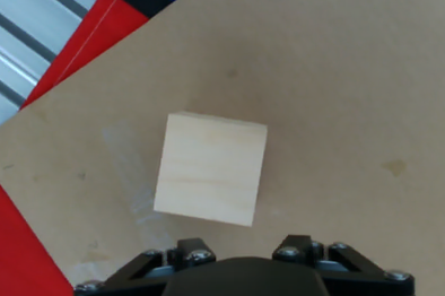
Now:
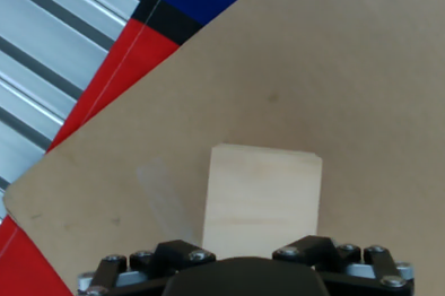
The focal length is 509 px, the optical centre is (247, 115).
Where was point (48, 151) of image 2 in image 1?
[21, 108]
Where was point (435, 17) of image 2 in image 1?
[384, 8]
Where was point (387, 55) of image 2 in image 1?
[339, 41]
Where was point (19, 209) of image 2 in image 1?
out of view
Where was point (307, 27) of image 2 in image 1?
[267, 10]
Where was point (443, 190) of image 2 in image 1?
[379, 166]
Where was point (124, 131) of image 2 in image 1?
[93, 95]
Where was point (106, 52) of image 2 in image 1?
[80, 20]
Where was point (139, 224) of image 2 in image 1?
[102, 180]
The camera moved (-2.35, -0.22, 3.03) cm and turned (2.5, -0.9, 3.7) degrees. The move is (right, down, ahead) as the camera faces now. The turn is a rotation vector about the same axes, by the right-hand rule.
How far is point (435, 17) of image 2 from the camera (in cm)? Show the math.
Same point in image 1: (384, 8)
Lens distortion: small
Corrected for the turn = (384, 8) rotated by (-2.5, 0.9, -3.7) degrees = (385, 22)
Shift in x = 385 - 435 = -50 px
Pixels from centre = 385 - 247 = 138 px
Depth = (focal length · move right - pixels from centre · move ahead) / shift = (509 · (-2.35) - 138 · 3.03) / (-50) = (-1196.15 - 418.14) / (-50) = -1614.29 / (-50) = 32.3 cm
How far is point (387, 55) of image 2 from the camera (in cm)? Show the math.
Same point in image 1: (339, 41)
Lens distortion: small
Corrected for the turn = (339, 41) rotated by (-2.5, 0.9, -3.7) degrees = (342, 57)
Shift in x = 342 - 387 = -45 px
Pixels from centre = 342 - 247 = 95 px
Depth = (focal length · move right - pixels from centre · move ahead) / shift = (509 · (-2.35) - 95 · 3.03) / (-45) = (-1196.15 - 287.85) / (-45) = -1484 / (-45) = 33.0 cm
